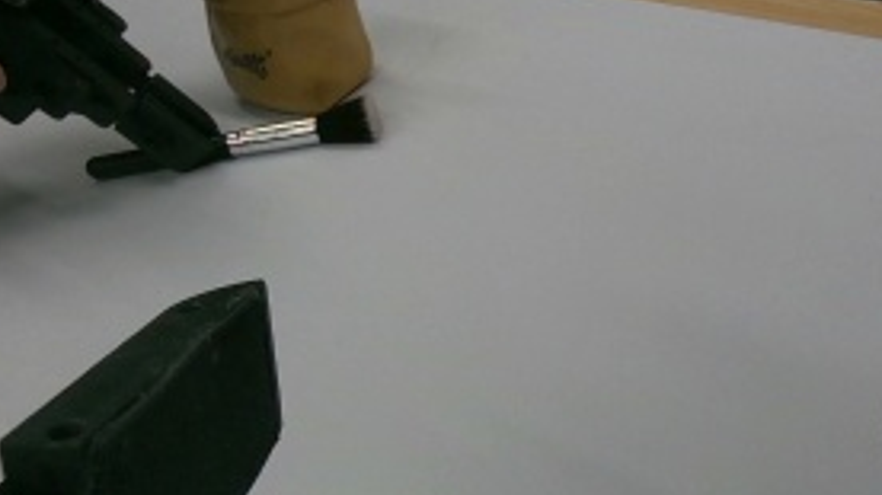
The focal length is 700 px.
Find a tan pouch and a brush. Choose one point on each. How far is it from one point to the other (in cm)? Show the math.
Tan pouch: at (286, 27), depth ≈ 34.0 cm
Brush: at (346, 126), depth ≈ 34.2 cm
Gap in the image plane ≈ 5.7 cm
Depth gap = 34.2 - 34.0 = 0.2 cm
Total distance = sqrt(gap in the image plane^2 + depth gap^2) = sqrt(5.7^2 + 0.2^2) = 5.7 cm
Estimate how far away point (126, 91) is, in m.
0.311
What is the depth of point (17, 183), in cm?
35.5
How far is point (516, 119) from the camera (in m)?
0.354
